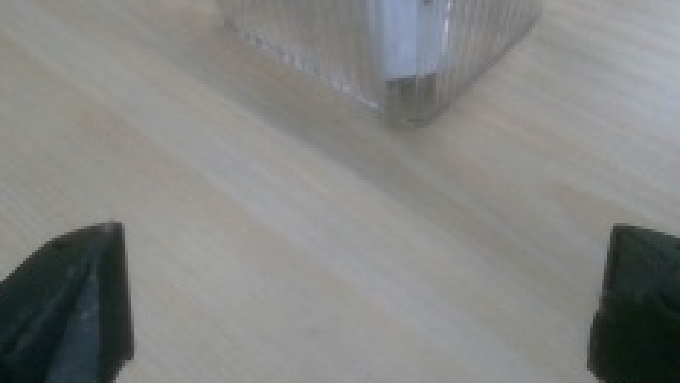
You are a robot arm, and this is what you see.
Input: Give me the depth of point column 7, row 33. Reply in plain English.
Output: Point column 7, row 33 has a depth from the camera of 26.0 cm.
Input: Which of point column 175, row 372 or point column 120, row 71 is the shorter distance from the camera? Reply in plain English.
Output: Measured from the camera, the closer of point column 175, row 372 and point column 120, row 71 is point column 175, row 372.
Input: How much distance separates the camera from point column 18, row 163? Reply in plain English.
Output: Point column 18, row 163 sits 21.4 cm from the camera.
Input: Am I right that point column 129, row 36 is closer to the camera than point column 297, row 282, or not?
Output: no
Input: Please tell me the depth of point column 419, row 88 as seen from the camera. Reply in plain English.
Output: The camera sees point column 419, row 88 at a depth of 20.1 cm.
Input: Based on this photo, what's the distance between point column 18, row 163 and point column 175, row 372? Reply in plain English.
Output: The real-world distance between point column 18, row 163 and point column 175, row 372 is approximately 10.2 cm.
